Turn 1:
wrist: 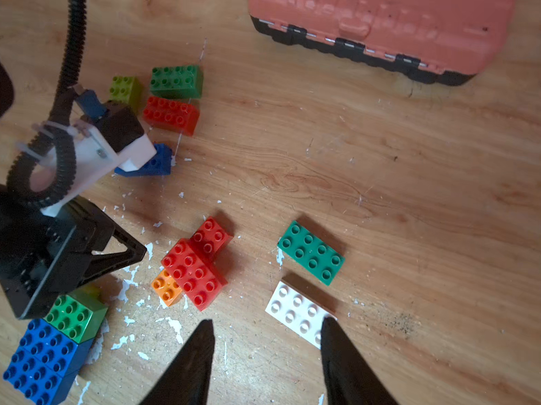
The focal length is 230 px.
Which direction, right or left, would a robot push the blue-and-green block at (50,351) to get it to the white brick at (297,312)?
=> Right.
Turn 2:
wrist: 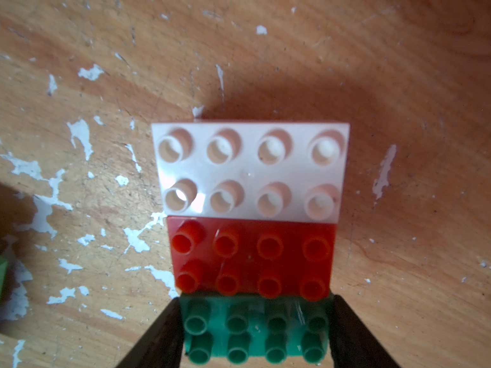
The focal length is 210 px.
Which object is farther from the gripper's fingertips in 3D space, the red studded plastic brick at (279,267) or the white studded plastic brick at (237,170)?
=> The white studded plastic brick.
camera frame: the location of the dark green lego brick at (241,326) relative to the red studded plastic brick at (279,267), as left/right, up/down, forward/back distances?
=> Left: 1.5 centimeters, down: 2.4 centimeters, forward: 0.3 centimeters.
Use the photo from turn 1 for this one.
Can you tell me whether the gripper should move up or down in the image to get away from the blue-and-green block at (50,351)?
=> Up.
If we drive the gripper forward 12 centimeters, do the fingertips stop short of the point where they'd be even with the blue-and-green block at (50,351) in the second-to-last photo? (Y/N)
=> N.
